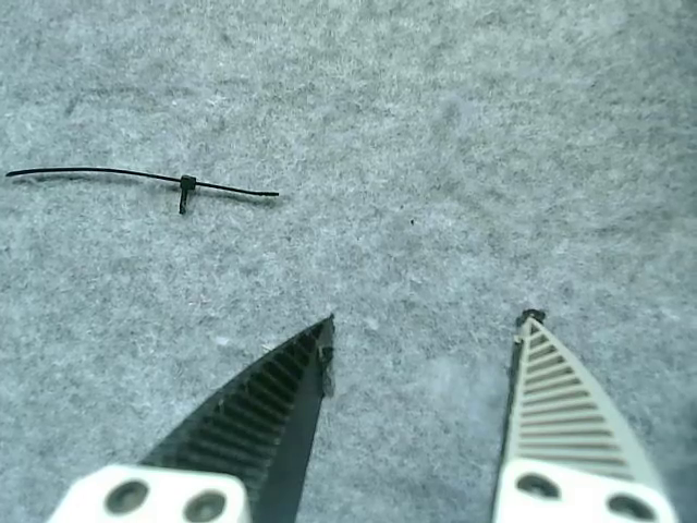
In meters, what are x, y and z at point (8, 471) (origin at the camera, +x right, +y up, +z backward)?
(-0.125, -0.077, -0.179)

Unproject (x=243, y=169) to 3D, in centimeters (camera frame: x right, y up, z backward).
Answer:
(-3.8, 3.4, -18.0)

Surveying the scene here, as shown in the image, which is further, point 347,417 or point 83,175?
point 83,175

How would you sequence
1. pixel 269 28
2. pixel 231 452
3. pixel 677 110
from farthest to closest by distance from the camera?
pixel 269 28, pixel 677 110, pixel 231 452

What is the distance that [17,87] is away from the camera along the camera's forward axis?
0.653 feet

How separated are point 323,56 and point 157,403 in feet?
0.455

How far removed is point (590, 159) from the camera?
163mm

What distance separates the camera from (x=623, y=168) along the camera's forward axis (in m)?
0.161

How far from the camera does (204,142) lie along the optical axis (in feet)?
0.604

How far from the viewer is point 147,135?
188 mm

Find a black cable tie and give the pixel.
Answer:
(188, 183)

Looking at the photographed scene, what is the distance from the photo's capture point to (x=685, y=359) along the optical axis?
15.2cm

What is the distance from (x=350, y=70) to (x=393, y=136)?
0.099ft

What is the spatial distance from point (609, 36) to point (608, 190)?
0.053 metres

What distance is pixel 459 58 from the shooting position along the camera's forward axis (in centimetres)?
17.3

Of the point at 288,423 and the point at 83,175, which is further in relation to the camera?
the point at 83,175

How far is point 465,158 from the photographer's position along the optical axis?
0.554 feet

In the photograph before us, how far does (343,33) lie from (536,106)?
74mm
